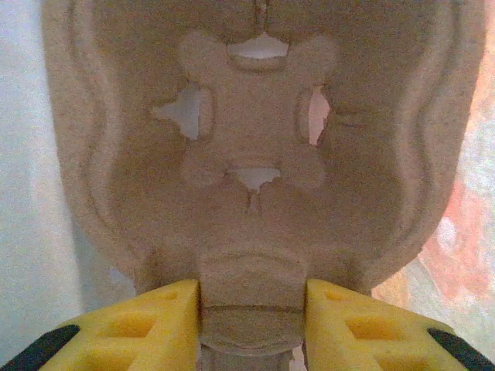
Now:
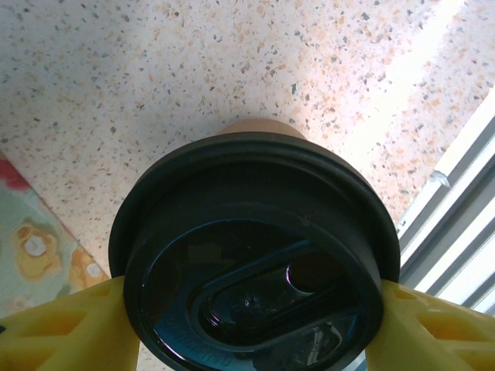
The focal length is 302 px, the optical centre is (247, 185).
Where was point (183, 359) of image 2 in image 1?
moved
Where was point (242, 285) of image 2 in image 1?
moved
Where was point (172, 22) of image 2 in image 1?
out of view
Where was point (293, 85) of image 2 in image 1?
out of view
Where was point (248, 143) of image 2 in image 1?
moved
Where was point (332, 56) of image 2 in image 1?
out of view
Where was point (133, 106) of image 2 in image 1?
out of view
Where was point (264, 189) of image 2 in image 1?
moved
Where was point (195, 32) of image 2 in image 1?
out of view
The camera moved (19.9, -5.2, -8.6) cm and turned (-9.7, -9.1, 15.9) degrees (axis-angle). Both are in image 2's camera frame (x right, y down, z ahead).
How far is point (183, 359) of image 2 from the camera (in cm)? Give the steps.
Match in image 1: it moved, so can't triangulate
Depth ~ 8.9 cm
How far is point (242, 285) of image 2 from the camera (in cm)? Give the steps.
Match in image 1: it moved, so can't triangulate
Depth ~ 8.1 cm
